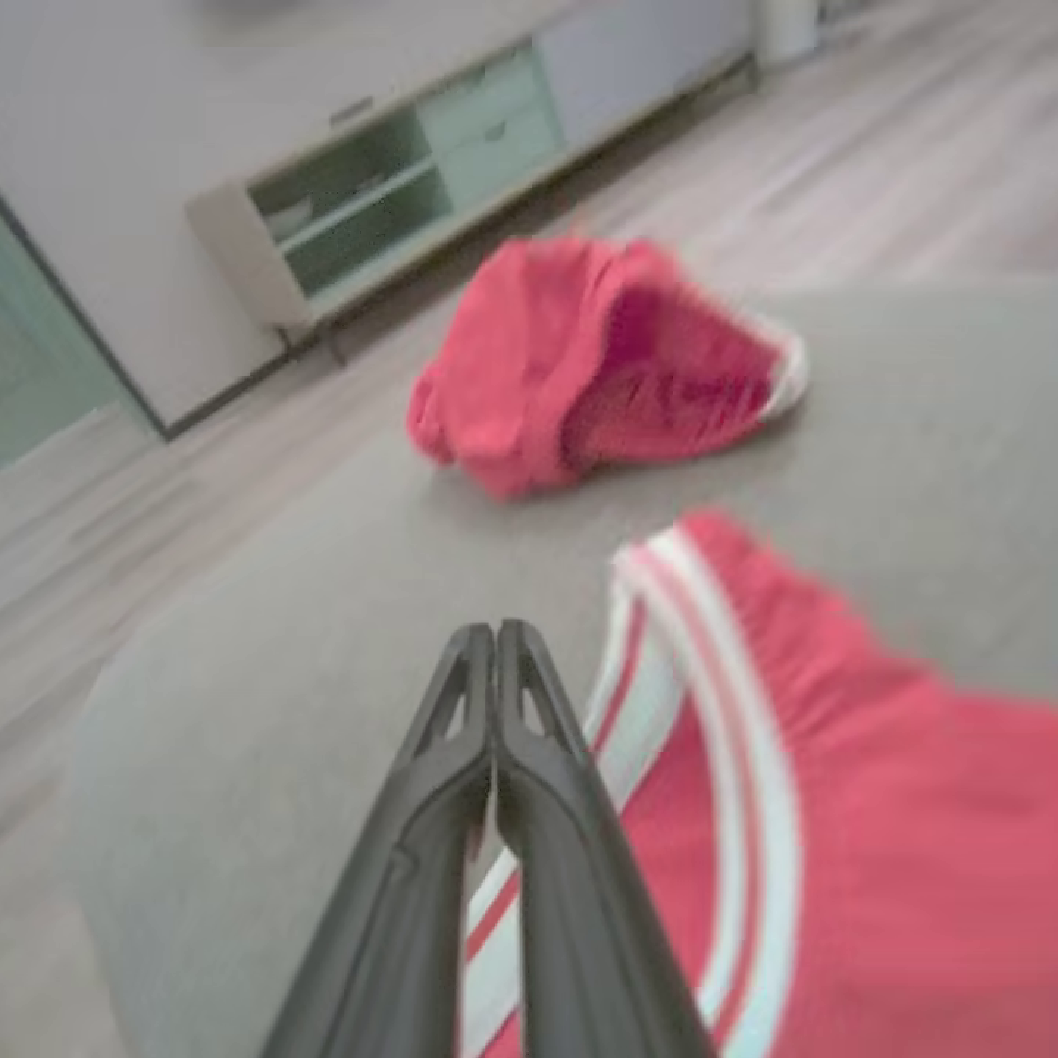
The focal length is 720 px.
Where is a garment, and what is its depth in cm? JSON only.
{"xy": [598, 369], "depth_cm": 29.2}
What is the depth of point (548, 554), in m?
0.29
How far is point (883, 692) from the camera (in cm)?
15.9
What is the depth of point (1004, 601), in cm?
18.9
